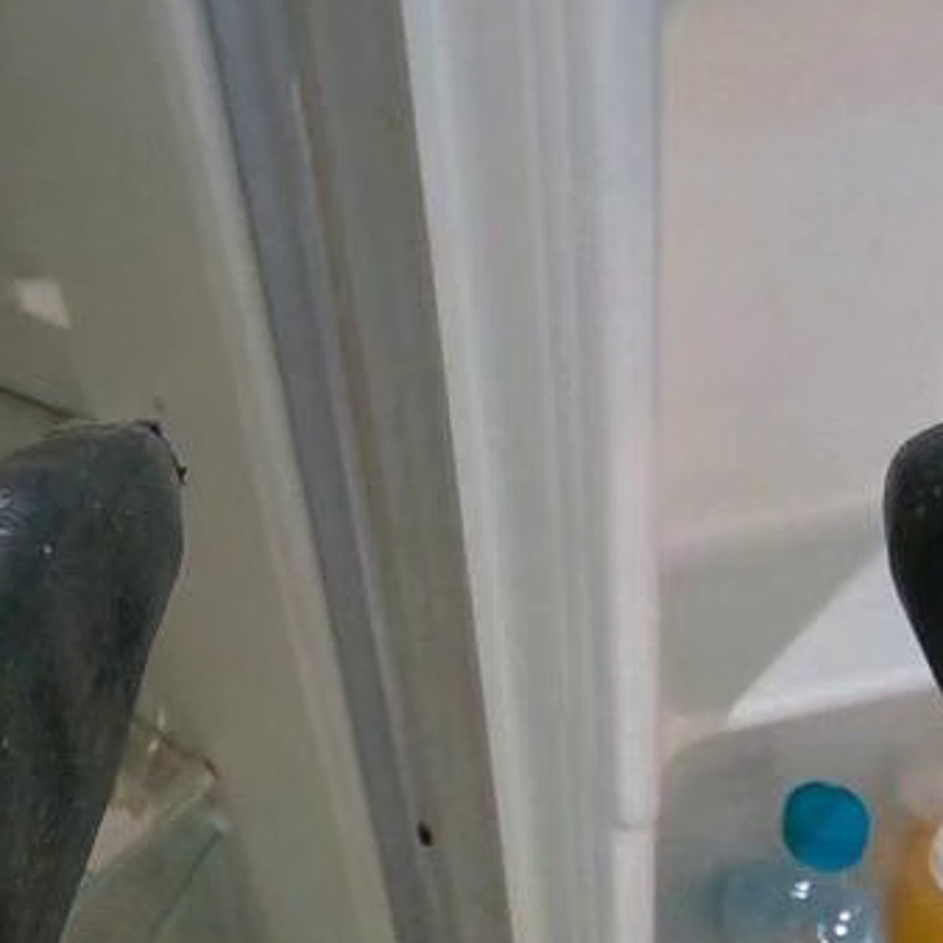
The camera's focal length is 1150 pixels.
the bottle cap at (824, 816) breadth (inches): 1.2
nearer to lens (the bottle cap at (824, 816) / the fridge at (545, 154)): fridge
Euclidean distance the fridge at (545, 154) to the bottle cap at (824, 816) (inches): 11.6
